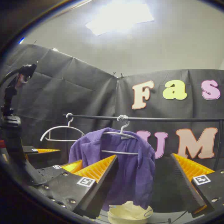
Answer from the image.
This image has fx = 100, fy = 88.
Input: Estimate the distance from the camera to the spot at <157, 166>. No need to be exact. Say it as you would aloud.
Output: Sixty-six centimetres
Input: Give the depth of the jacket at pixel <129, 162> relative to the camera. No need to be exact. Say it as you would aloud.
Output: Forty centimetres
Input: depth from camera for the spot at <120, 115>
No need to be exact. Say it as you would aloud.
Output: One hundred eight centimetres
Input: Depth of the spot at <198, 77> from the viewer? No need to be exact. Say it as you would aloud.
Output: Sixty-six centimetres
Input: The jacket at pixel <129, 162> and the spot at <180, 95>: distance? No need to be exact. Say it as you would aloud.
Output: Seventy-eight centimetres
